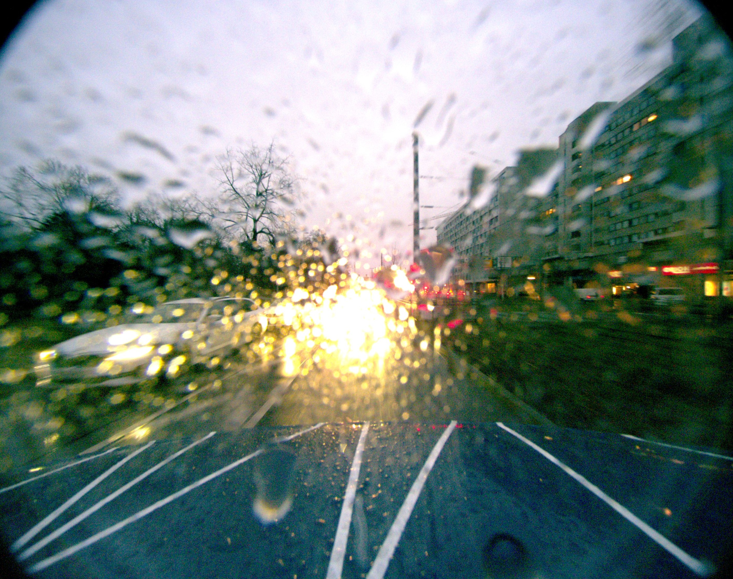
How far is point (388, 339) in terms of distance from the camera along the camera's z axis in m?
8.95

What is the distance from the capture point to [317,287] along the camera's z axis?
44.4 metres

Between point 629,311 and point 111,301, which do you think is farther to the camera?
point 111,301

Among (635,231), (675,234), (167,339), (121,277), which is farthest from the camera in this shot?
(635,231)

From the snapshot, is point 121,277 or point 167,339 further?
point 121,277

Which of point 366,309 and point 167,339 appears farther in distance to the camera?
point 366,309

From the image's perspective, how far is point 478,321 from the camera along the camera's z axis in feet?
39.0

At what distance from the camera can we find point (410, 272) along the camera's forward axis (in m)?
13.2

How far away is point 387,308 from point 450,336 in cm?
1519

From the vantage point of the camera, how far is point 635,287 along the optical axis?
40.8 meters

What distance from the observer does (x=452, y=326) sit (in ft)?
37.4

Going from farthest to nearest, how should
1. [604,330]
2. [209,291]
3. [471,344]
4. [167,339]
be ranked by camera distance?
1. [209,291]
2. [604,330]
3. [471,344]
4. [167,339]

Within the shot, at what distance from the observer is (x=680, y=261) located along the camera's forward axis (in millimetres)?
27750

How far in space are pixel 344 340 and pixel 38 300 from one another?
2549 centimetres

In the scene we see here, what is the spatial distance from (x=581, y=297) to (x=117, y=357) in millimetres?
42934

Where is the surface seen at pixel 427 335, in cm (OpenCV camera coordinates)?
(203, 149, 886)

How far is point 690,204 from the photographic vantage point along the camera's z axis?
3529 cm

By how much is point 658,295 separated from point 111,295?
49110 mm

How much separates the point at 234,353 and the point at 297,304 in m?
6.35

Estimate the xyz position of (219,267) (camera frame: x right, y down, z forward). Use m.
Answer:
(-30.86, -5.21, 53.66)

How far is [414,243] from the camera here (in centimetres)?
1284

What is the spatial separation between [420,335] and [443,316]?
344cm

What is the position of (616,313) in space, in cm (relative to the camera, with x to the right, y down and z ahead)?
(1679, 144, 1740)
